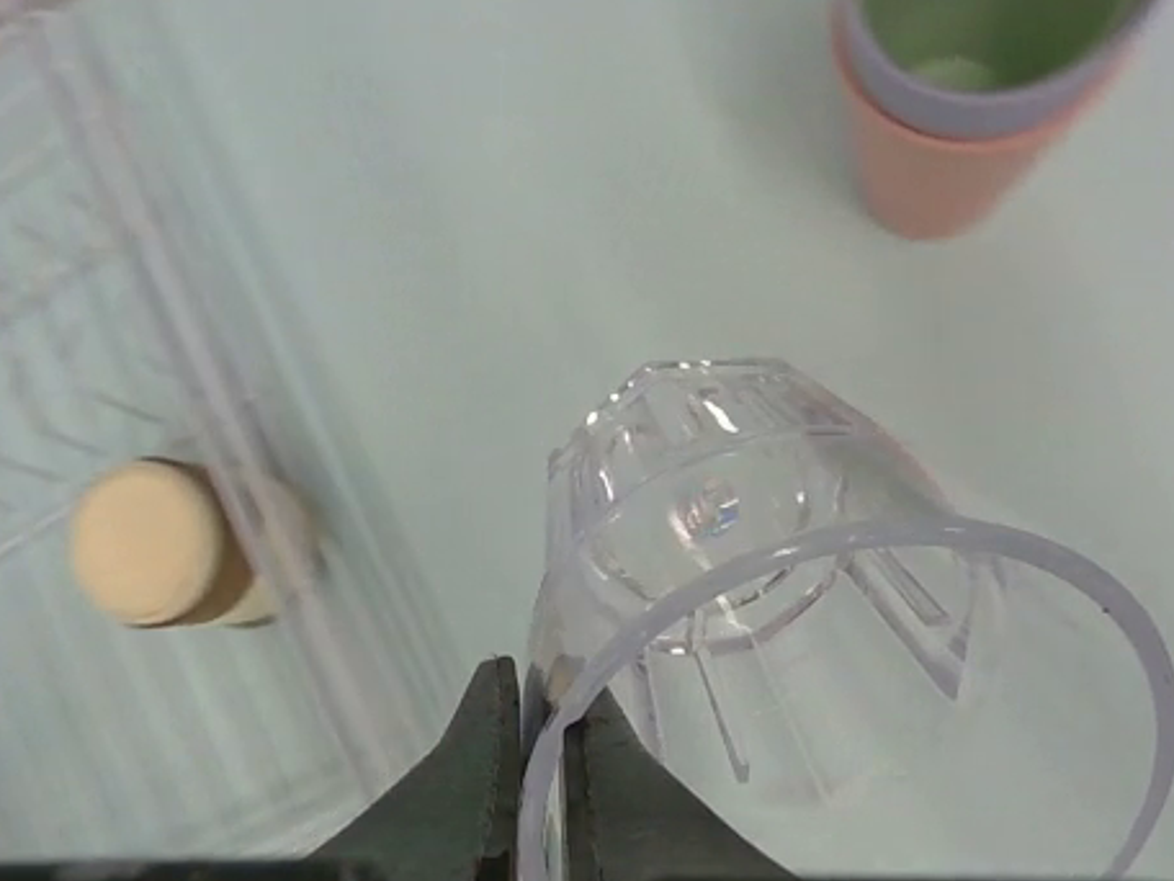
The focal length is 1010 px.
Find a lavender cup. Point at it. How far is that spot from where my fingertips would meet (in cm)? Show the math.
Where the fingertips would meet: at (546, 690), depth ≈ 14.9 cm
Lavender cup: at (969, 42), depth ≈ 37.3 cm
Ahead = object depth - fingertip depth = 37.3 - 14.9 = 22.4 cm
Right of the fingertips ≈ 15.7 cm
Down from the fingertips ≈ -21.7 cm
Straight-line distance = √(ahead² + right² + down²) = √(22.4² + 15.7² + (-21.7)²) = 34.9 cm
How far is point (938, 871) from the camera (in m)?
0.419
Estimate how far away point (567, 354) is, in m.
0.454
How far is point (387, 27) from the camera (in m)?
0.474
